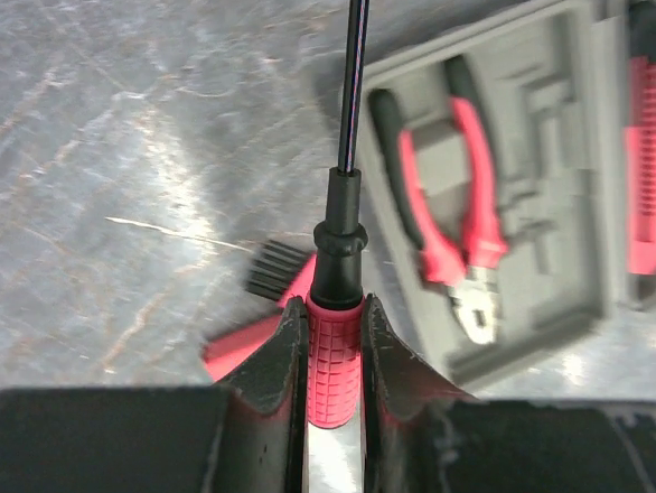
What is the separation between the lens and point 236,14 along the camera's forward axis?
0.186m

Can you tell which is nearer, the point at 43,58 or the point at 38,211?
the point at 43,58

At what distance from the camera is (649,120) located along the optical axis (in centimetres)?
22.1

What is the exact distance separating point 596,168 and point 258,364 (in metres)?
0.217

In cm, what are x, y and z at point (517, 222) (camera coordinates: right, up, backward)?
(10.5, 1.3, -23.8)

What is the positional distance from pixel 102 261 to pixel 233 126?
9.2 centimetres

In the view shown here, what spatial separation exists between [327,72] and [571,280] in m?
0.190

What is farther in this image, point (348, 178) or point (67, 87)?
point (67, 87)

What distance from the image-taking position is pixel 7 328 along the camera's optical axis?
0.219 metres

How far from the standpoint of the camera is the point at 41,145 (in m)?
0.191

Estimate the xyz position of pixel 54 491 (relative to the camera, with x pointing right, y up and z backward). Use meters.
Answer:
(-0.018, -0.016, -0.029)

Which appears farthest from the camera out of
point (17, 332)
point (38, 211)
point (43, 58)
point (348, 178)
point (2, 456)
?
point (17, 332)

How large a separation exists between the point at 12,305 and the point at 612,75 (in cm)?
31.0

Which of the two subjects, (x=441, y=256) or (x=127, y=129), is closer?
(x=127, y=129)

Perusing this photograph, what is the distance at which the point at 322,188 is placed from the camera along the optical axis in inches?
8.76

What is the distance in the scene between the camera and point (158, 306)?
230 mm

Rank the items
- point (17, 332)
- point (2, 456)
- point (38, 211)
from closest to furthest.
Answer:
point (2, 456), point (38, 211), point (17, 332)

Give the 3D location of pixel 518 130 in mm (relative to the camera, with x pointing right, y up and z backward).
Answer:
(98, 59, -221)

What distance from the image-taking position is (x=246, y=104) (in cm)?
20.0

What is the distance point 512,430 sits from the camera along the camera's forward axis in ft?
0.101

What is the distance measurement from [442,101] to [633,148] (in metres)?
0.109

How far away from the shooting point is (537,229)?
0.240 metres

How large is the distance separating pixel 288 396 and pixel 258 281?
166mm
